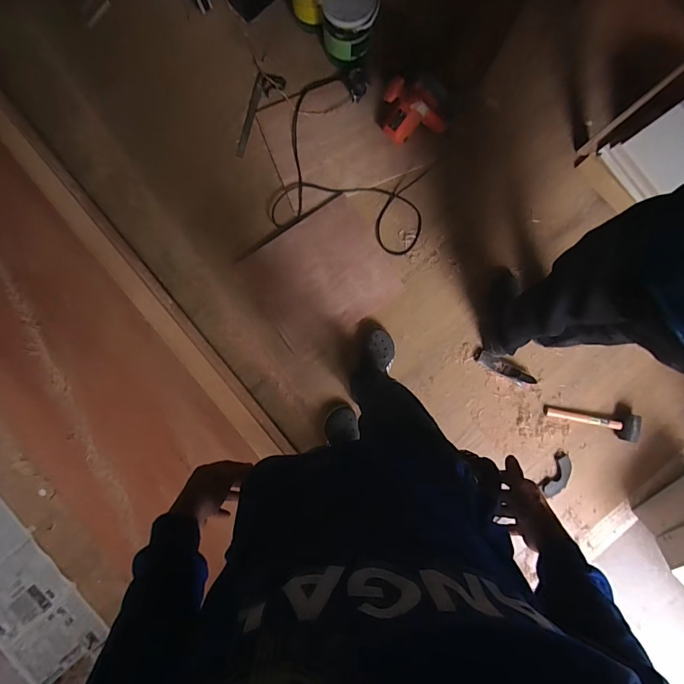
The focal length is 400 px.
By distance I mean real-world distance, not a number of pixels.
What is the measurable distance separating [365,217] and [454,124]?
0.410m

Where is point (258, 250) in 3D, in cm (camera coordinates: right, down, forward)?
(-29.6, -32.4, 142.0)

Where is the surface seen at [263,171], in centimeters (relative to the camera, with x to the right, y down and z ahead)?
(-27.6, -60.4, 141.8)

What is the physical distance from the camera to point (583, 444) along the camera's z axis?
55.91 inches

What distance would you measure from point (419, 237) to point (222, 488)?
3.644 feet

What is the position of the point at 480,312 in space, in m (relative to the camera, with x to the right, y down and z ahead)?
(0.495, -0.103, 1.428)

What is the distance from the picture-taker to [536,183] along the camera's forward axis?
140.8 cm

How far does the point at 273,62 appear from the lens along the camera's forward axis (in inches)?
54.91

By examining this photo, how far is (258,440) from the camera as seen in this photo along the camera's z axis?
1.394 m

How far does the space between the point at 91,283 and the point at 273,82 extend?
3.062 feet

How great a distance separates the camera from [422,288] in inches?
55.89

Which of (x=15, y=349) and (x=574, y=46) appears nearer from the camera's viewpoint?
(x=574, y=46)

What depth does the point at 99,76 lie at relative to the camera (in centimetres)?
141.2

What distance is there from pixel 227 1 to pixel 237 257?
83.5cm

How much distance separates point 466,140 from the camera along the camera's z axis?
1.354m

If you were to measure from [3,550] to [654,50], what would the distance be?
105.20 inches

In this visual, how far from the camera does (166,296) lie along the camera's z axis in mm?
1405

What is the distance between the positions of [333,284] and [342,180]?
369 millimetres

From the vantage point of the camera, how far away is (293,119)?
1.399 meters
